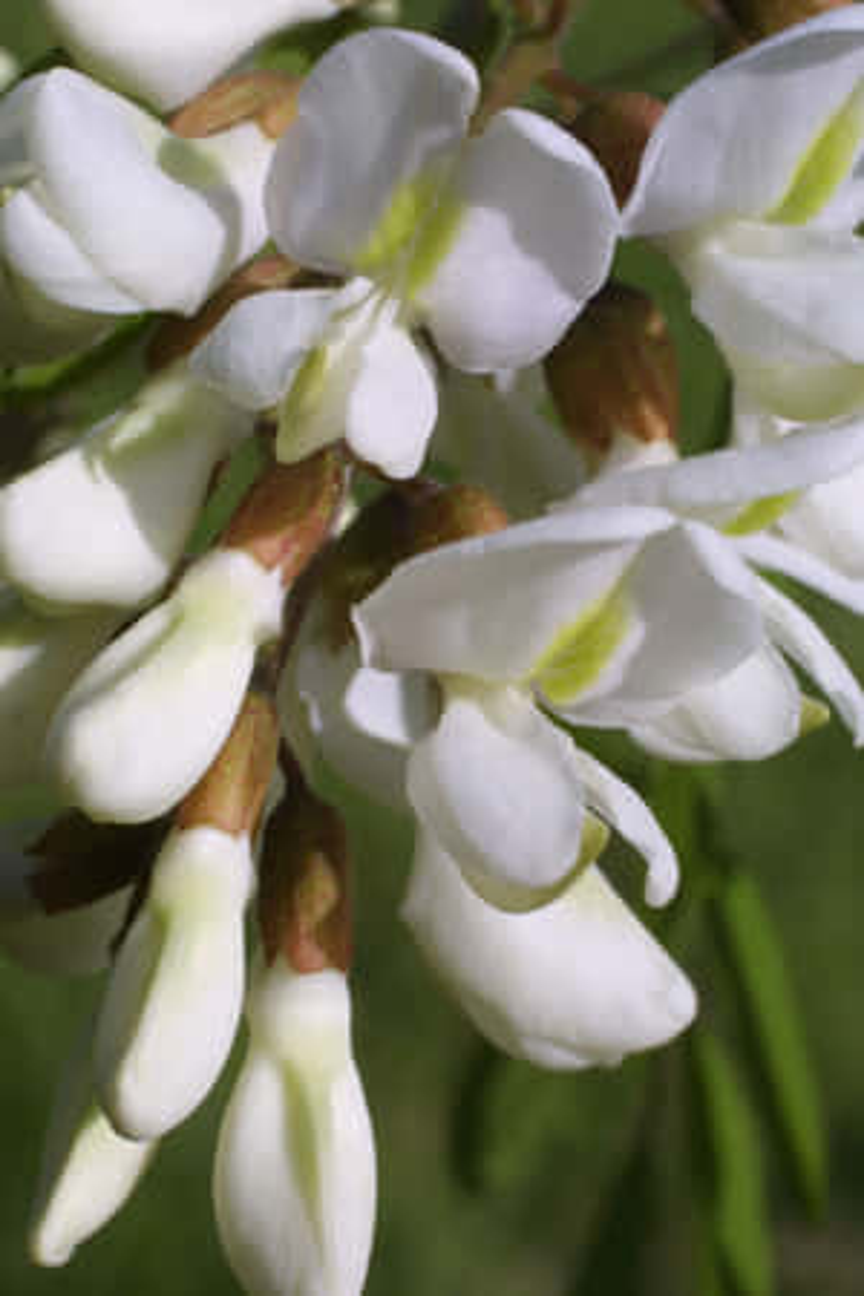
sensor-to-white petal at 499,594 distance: 12.6 centimetres.
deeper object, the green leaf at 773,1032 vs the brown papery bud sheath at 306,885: The green leaf.
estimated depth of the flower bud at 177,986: 12.6 centimetres.
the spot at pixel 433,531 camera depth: 13.0 centimetres.
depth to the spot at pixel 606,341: 13.8 centimetres.
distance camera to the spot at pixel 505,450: 14.7 centimetres.
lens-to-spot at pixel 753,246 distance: 13.2 centimetres.
